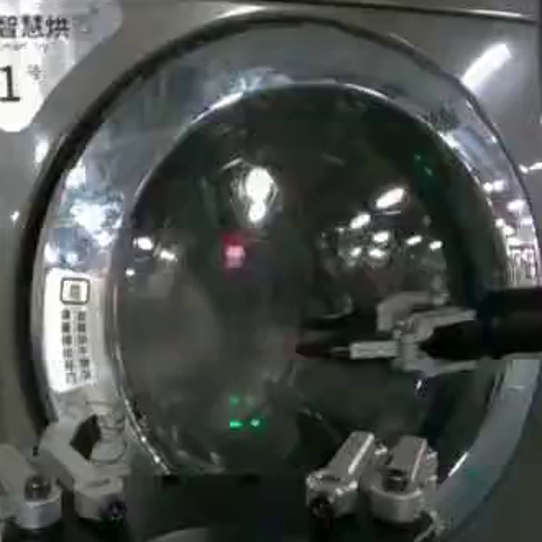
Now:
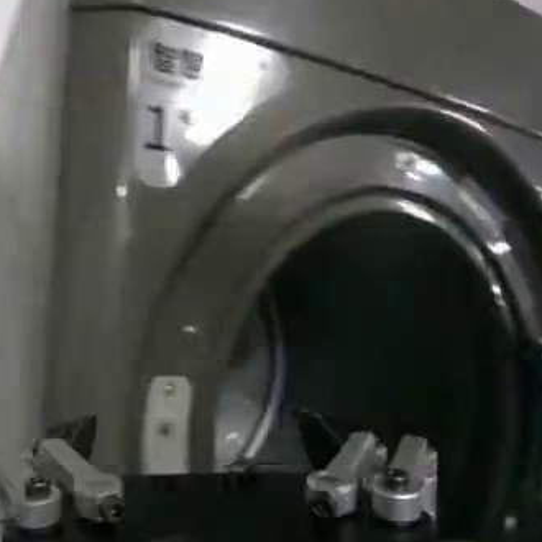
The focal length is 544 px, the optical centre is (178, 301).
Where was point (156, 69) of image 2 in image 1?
[2, 37]
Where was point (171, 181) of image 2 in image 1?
[24, 124]
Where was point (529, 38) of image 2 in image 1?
out of view
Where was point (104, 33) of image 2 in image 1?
out of view
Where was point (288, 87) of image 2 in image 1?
[119, 25]
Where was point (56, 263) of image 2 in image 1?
out of view
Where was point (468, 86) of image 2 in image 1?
out of view
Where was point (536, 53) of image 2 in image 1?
out of view
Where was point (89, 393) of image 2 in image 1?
out of view
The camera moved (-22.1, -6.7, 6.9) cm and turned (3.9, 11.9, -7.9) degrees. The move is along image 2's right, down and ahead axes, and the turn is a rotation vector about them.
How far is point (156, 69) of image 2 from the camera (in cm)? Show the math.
In image 1: (2, 37)
Lens distortion: small
With the camera's turn undone = (2, 37) rotated by (-3.9, -11.9, 7.9) degrees = (-86, 30)
Disparity in x = -86 - 156 = -242 px
Pixels from centre = -86 - 178 = -264 px
Depth = (focal length · move right - pixels from centre · move ahead) / disparity = (544 · (-22.1) - (-264) · 6.9) / (-242) = (-12022.4 - (-1821.6)) / (-242) = -10200.8 / (-242) = 42.2 cm
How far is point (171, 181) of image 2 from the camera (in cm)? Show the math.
In image 1: (24, 124)
Lens distortion: small
With the camera's turn undone = (24, 124) rotated by (-3.9, -11.9, 7.9) degrees = (-76, 123)
Disparity in x = -76 - 171 = -247 px
Pixels from centre = -76 - 178 = -254 px
Depth = (focal length · move right - pixels from centre · move ahead) / disparity = (544 · (-22.1) - (-254) · 6.9) / (-247) = (-12022.4 - (-1752.6)) / (-247) = -10269.8 / (-247) = 41.6 cm
